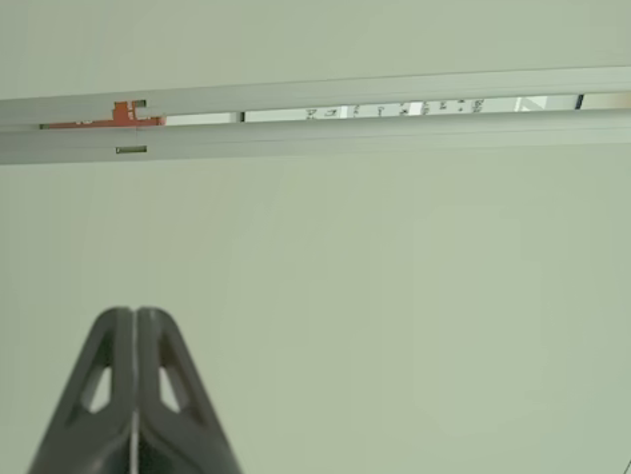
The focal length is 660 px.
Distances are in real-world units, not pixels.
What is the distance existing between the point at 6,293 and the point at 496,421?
0.693 meters

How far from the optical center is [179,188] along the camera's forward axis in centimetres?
73.5

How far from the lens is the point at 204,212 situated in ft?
2.478

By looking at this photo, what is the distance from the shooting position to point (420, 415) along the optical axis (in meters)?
0.953

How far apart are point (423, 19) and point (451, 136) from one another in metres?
0.133

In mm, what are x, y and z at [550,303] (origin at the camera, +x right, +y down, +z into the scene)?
(279, 83, 902)

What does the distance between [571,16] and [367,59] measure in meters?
0.197

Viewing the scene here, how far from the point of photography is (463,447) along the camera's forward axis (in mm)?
995

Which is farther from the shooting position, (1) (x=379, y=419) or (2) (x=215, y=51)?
(1) (x=379, y=419)

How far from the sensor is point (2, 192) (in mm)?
691

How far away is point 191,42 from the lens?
66.2cm

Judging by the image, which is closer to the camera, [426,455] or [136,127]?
[136,127]

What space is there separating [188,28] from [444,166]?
322 millimetres

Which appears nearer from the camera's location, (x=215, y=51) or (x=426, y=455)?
(x=215, y=51)

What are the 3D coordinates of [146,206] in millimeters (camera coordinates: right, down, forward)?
(-190, -40, 737)

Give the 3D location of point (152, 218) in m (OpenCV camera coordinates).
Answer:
(-0.184, -0.026, 0.747)

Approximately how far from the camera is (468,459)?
1011 mm

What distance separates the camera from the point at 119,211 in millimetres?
732

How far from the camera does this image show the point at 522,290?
2.902ft

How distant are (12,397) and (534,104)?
732 mm

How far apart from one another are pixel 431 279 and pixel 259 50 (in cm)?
35.4
